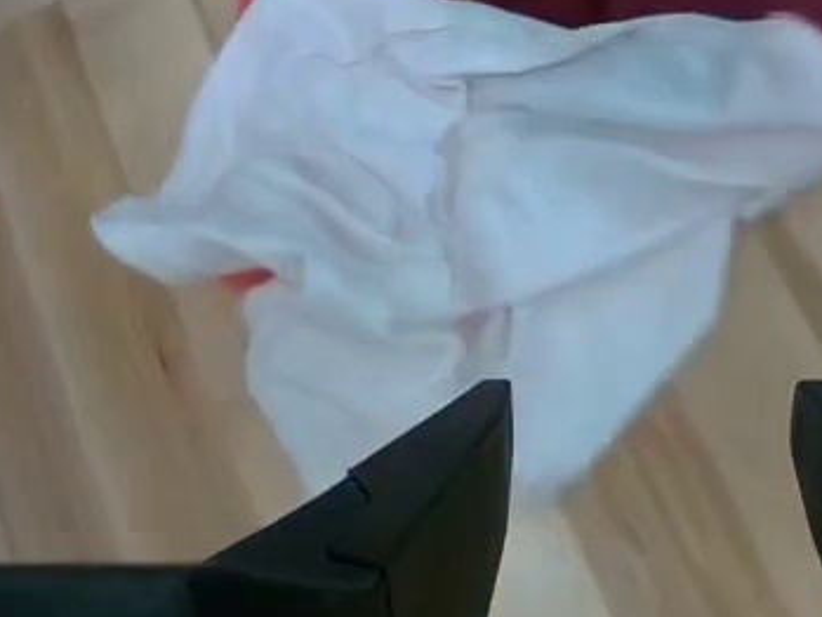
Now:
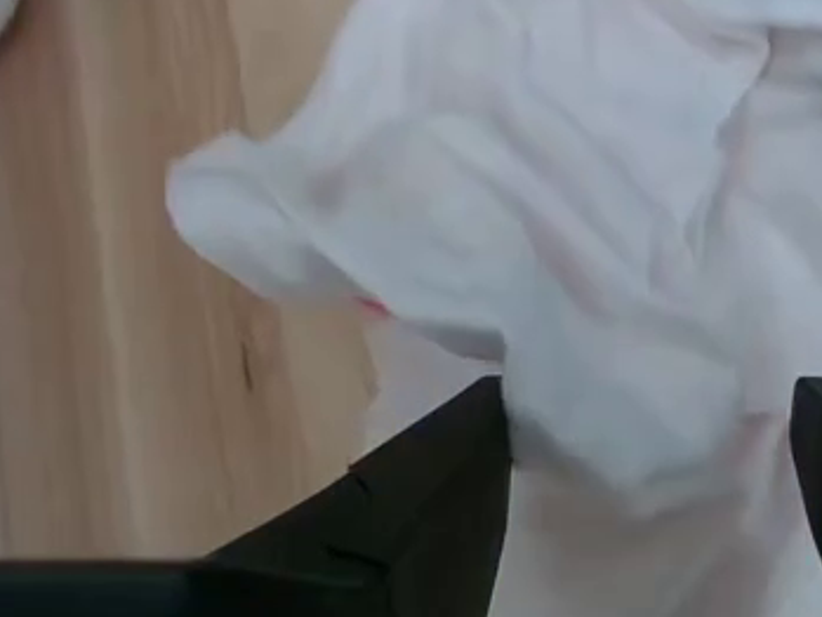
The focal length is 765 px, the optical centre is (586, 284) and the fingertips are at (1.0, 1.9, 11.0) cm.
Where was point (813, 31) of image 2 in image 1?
[488, 75]
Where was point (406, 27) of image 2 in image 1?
[232, 109]
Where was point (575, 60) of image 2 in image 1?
[344, 114]
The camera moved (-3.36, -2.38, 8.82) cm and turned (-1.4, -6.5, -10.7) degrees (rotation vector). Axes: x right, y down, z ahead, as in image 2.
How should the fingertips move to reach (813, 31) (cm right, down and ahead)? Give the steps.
Match in image 1: (488, 75)
Lens distortion: small
Corrected for the turn = (488, 75) rotated by (1.4, 6.5, 10.7) degrees = (617, 49)
Parallax in x = 617 − 813 = -196 px
Pixels from centre = 617 − 586 = 31 px
Depth = (focal length × move right − pixels from centre × move ahead) ÷ parallax = (765 × (-3.36) − 31 × 8.82) ÷ (-196) = (-2570.4 − 273.42) ÷ (-196) = -2843.82 ÷ (-196) = 14.5 cm
Right of the camera = (x − centre x) × depth ÷ focal length = (813 − 586) × 14.5 ÷ 765 = 4.3 cm
Down from the camera = (y − centre y) × depth ÷ focal length = (31 − 284) × 14.5 ÷ 765 = -4.8 cm
From the fingertips = (right, down, depth) − fingertips = (4.3, -4.8, 14.5) − (1.0, 1.9, 11.0) = (3.3, -6.7, 3.5) cm
Between the fingers? no
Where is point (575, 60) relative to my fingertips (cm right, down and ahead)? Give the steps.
Match in image 1: (344, 114)
Lens distortion: small
Corrected for the turn = (344, 114) rotated by (1.4, 6.5, 10.7) degrees = (471, 66)
Parallax in x = 471 − 575 = -104 px
Pixels from centre = 471 − 586 = -115 px
Depth = (focal length × move right − pixels from centre × move ahead) ÷ parallax = (765 × (-3.36) − (-115) × 8.82) ÷ (-104) = (-2570.4 − (-1014.3)) ÷ (-104) = -1556.1 ÷ (-104) = 15.0 cm
Right of the camera = (x − centre x) × depth ÷ focal length = (575 − 586) × 15.0 ÷ 765 = -0.2 cm
Down from the camera = (y − centre y) × depth ÷ focal length = (60 − 284) × 15.0 ÷ 765 = -4.4 cm
From the fingertips = (right, down, depth) − fingertips = (-0.2, -4.4, 15.0) − (1.0, 1.9, 11.0) = (-1.2, -6.3, 4.0) cm
Between the fingers? no
